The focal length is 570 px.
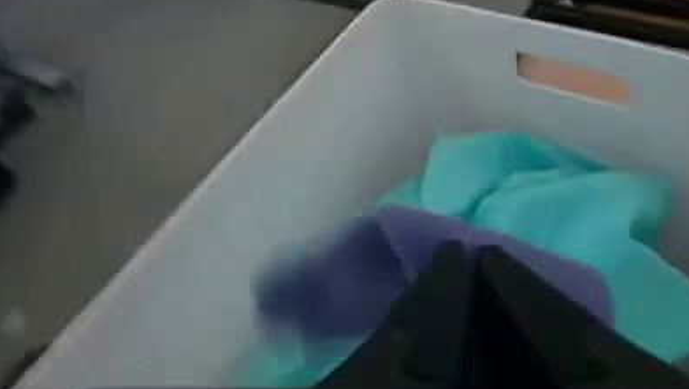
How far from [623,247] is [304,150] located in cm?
20.4

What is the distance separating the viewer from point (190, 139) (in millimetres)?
1850

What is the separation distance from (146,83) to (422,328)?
7.117 feet

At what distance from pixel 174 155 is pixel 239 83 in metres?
0.329

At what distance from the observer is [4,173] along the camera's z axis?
1917mm

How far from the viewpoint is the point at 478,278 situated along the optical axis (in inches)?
3.57

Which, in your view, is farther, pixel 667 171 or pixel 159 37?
pixel 159 37

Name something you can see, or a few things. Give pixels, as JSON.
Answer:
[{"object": "dark purple garment", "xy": [355, 270]}]

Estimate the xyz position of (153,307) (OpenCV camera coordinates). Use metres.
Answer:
(-0.101, 0.060, 0.324)

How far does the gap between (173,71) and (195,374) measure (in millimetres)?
1885

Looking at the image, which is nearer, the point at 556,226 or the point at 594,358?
the point at 594,358

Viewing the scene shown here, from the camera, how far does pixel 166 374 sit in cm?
34.1

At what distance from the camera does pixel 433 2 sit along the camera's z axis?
382 mm

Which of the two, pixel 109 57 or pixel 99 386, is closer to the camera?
pixel 99 386

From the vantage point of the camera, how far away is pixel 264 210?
1.200 ft

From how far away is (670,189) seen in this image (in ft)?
1.157

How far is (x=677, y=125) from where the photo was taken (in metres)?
0.330

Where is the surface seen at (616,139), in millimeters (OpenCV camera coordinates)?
(186, -37, 367)
